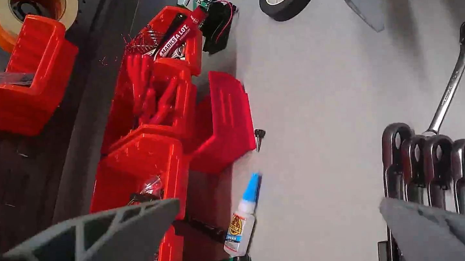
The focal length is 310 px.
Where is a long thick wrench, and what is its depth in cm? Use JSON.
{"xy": [397, 133], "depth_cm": 28.0}
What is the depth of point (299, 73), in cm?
43.8
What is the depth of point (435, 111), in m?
0.29
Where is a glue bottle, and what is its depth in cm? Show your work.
Pixel: (239, 233)
Opposite edges: (233, 256), (256, 172)
Size in the image = √((256 − 233)² + (256 − 172)²) = 87 px
True size ≈ 11.0 cm
Depth = focal length × true size ÷ size in the image = 310 × 11.0 ÷ 87 = 39.2 cm
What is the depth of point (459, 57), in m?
0.28
